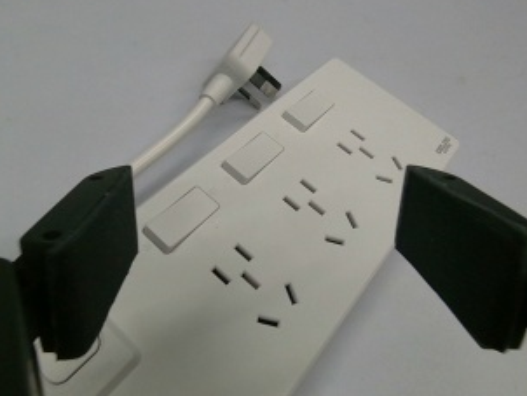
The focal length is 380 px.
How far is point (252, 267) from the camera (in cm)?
14.4
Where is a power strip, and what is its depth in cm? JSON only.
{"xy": [266, 227], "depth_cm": 15.4}
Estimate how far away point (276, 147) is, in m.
0.18
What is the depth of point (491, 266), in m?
0.07
